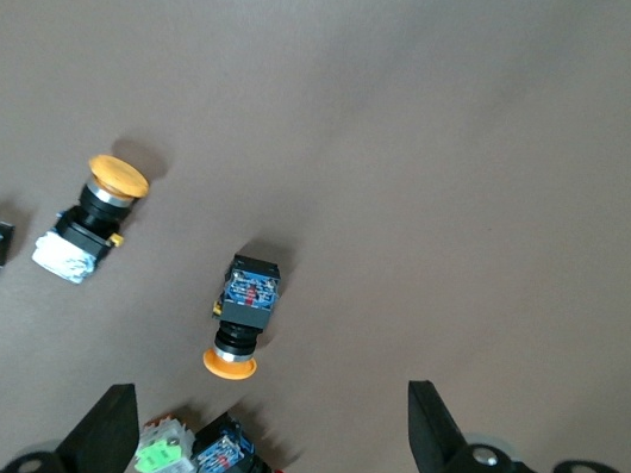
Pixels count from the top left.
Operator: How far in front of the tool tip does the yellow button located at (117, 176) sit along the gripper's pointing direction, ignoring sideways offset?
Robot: 12.2 centimetres.
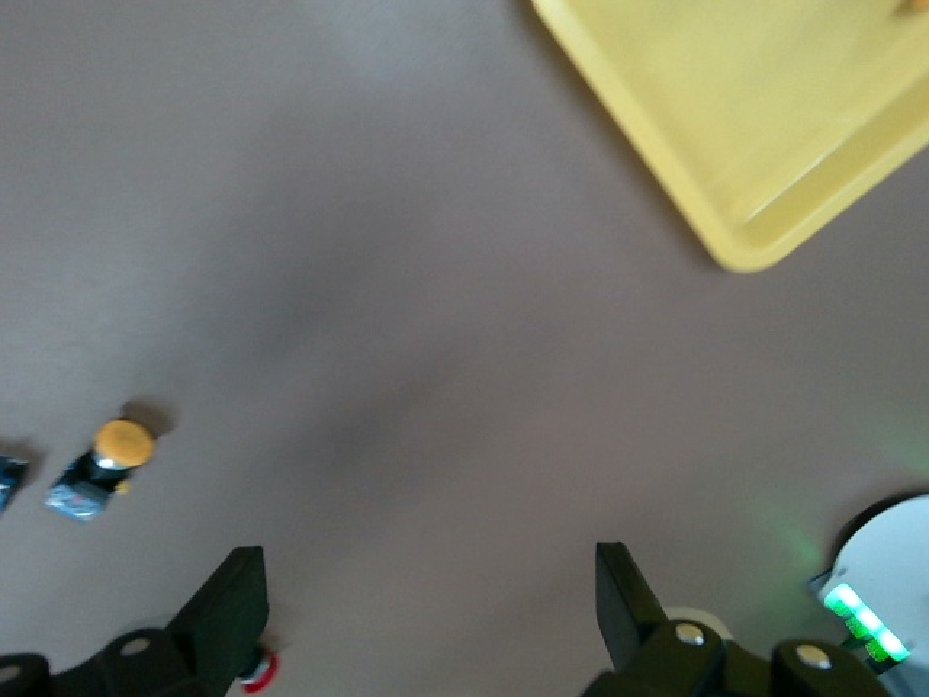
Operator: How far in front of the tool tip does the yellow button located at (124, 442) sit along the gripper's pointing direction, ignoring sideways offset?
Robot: 22.8 centimetres.
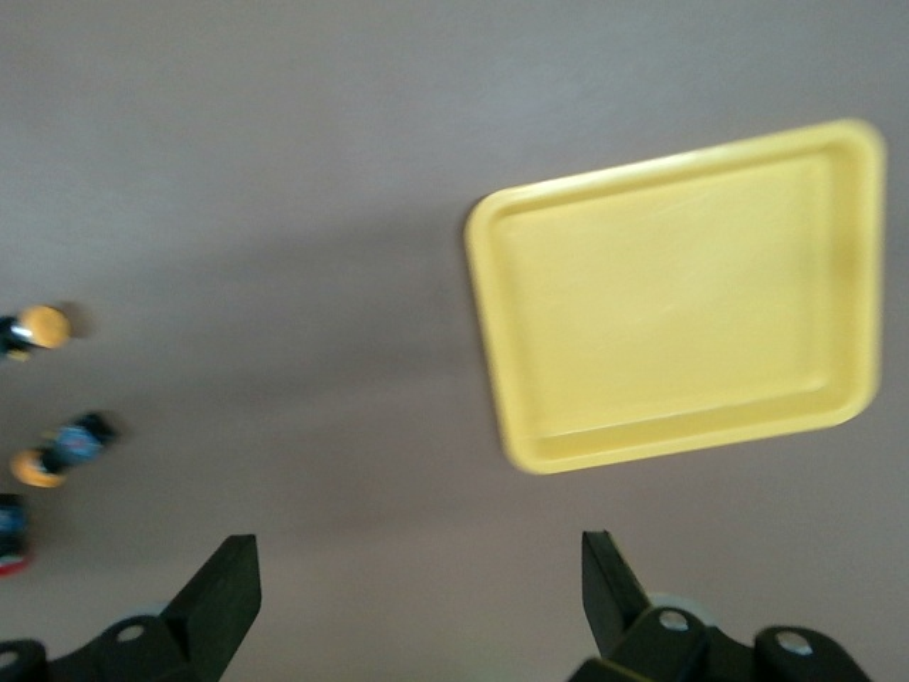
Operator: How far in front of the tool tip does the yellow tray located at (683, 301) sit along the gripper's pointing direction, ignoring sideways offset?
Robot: 33.9 centimetres.
